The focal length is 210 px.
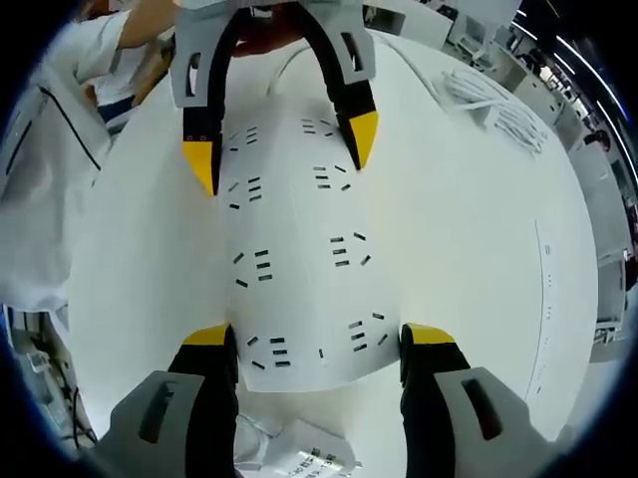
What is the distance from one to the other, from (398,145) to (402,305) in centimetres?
13.7

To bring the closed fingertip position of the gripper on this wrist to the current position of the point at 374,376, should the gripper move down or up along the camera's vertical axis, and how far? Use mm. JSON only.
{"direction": "down", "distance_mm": 38}

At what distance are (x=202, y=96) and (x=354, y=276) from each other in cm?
13.2

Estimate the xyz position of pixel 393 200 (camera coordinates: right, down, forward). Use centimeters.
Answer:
(5.7, -2.9, 15.2)

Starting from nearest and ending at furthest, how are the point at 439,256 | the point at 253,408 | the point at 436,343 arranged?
the point at 436,343, the point at 253,408, the point at 439,256

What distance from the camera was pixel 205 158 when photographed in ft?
0.375

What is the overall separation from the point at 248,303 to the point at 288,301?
0.021 meters

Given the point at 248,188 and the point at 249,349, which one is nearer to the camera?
the point at 249,349

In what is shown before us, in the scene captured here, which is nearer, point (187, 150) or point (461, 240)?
point (187, 150)

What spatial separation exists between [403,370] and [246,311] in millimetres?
84

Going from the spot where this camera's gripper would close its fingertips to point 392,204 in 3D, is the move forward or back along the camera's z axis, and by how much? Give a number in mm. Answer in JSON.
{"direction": "forward", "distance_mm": 24}

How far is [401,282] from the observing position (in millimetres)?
135

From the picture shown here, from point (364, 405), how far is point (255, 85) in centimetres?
32.1

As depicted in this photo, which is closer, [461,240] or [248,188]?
[248,188]

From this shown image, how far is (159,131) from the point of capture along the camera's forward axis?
167 mm

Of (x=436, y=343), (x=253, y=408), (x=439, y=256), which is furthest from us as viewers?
(x=439, y=256)

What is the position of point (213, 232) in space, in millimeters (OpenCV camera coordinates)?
(-75, -4, 138)

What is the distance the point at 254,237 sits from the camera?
11.0cm

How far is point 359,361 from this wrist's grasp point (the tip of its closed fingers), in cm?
3.7

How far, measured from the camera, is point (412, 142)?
0.565ft

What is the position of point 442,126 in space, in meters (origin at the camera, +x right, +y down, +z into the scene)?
(0.141, -0.127, 0.185)

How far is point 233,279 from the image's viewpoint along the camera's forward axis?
0.106 metres

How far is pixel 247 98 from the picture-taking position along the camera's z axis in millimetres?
180

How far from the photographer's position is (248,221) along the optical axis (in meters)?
0.114

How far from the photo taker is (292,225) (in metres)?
0.111

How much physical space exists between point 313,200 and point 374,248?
0.044 metres

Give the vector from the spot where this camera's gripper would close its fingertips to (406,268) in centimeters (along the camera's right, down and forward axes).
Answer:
(5.0, -3.4, 1.0)
